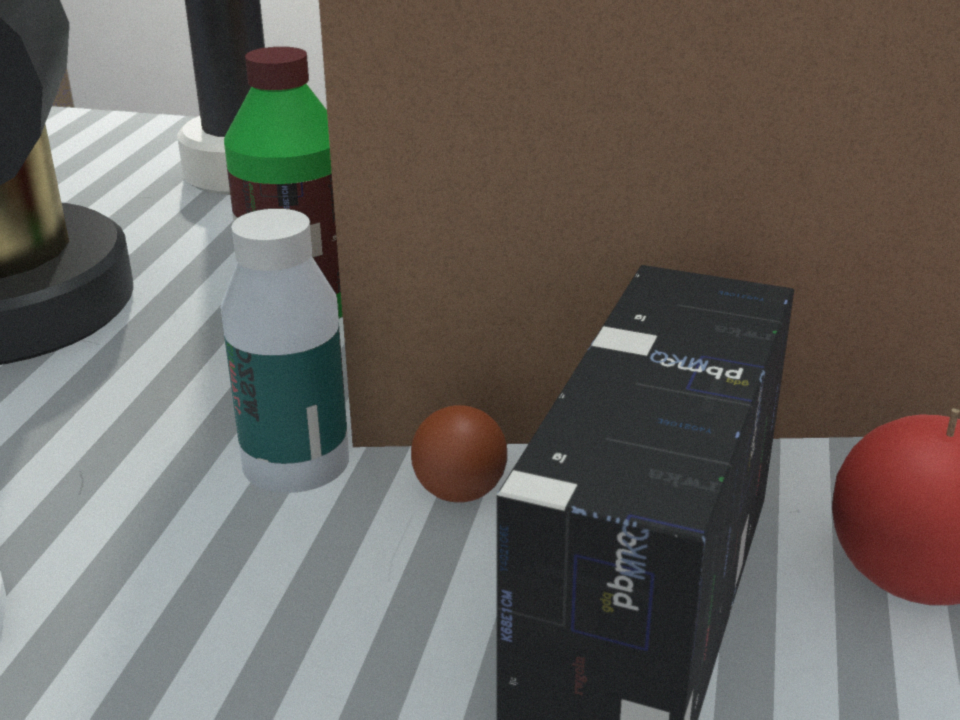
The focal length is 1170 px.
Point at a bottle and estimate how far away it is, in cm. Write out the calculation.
Position in the image: (284, 356)
Edge pixels: (269, 209), (297, 491)
Span in the image = √((297 − 269)² + (491 − 209)²) = 283 px
Real span ≈ 11.8 cm
Depth = focal length × real span ÷ span in the image = 1170 × 11.8 ÷ 283 = 48.8 cm
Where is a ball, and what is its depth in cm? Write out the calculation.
Position in the image: (459, 454)
Edge pixels: (459, 405), (459, 502)
Span in the image = 502 − 405 = 97 px
Real span ≈ 3.9 cm
Depth = focal length × real span ÷ span in the image = 1170 × 3.9 ÷ 97 = 47.0 cm
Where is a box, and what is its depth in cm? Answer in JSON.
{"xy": [640, 504], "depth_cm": 32.2}
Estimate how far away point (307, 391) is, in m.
0.472
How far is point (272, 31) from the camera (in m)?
2.384
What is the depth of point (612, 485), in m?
0.330
